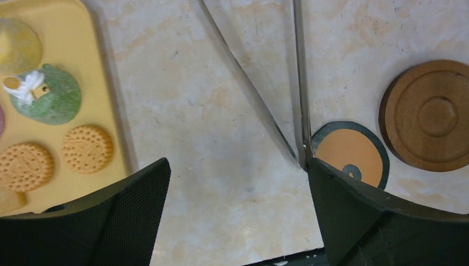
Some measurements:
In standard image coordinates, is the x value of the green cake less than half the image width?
yes
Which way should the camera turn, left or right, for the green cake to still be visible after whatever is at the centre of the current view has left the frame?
left
